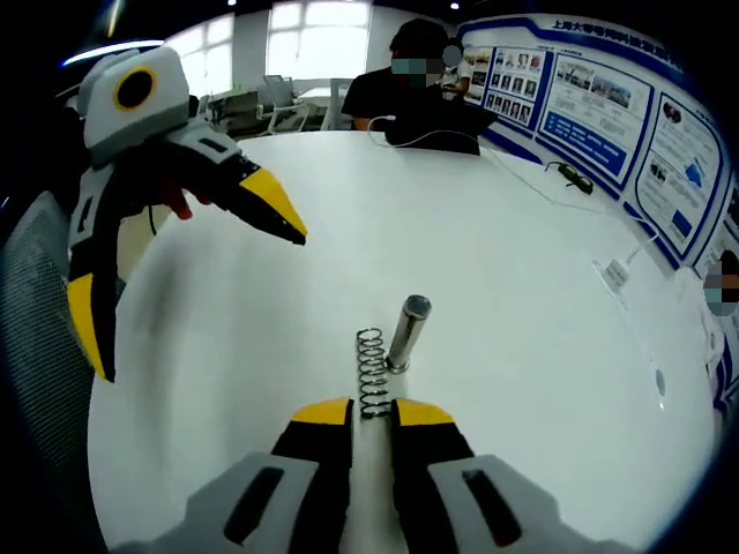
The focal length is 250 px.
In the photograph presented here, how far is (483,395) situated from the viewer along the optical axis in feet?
0.417

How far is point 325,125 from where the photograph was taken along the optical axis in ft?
5.031

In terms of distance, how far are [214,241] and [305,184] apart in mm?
139

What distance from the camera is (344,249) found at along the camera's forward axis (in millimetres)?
203

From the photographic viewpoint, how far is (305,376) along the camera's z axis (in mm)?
128

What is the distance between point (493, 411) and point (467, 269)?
12.2 centimetres

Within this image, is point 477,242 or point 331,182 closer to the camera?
point 477,242

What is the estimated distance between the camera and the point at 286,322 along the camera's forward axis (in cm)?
15.0

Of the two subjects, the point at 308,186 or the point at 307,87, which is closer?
the point at 308,186

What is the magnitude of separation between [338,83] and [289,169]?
36.58 inches

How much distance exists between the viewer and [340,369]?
0.133m

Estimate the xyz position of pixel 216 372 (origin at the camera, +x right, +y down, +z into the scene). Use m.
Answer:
(-0.097, 0.054, 0.119)

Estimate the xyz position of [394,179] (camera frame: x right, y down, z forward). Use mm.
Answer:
(28, -145, 312)

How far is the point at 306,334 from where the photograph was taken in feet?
0.481

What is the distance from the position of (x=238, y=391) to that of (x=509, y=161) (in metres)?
0.724

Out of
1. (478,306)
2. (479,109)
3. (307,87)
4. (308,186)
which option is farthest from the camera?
(307,87)

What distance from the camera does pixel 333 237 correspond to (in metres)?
0.213

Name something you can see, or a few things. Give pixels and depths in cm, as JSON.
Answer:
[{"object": "upright pin", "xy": [405, 334], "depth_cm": 10.4}, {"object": "spring", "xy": [371, 371], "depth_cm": 13.4}]
